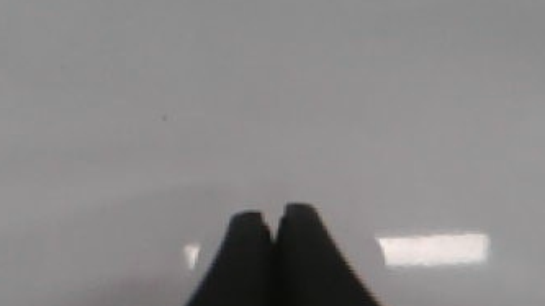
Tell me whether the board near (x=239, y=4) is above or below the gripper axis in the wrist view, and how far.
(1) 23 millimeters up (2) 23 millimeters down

1

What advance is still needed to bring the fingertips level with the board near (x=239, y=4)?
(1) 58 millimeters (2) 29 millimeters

1

